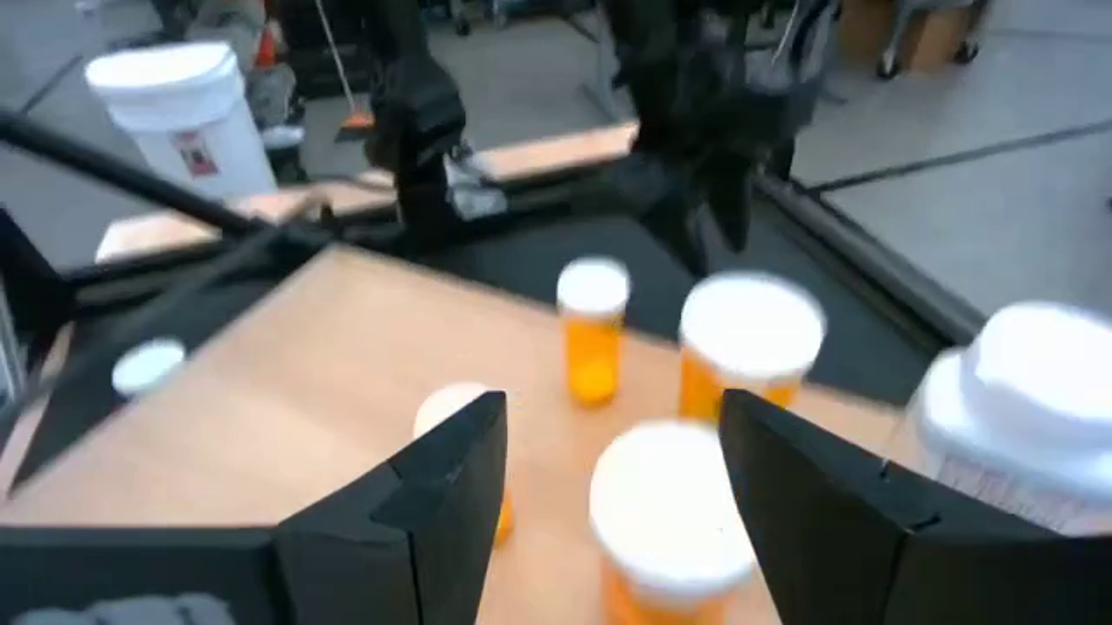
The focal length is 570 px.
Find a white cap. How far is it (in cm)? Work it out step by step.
Pixel: (751, 320)
Opposite edges: (682, 320), (824, 334)
Apparent span = sqrt((824 - 682)^2 + (334 - 320)^2) = 143 px
Actual span ≈ 4.5 cm
Distance from the camera = focal length * actual span / apparent span = 570 * 4.5 / 143 = 17.9 cm
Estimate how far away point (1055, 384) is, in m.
0.141
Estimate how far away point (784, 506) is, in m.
0.082
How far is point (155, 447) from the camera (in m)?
0.237
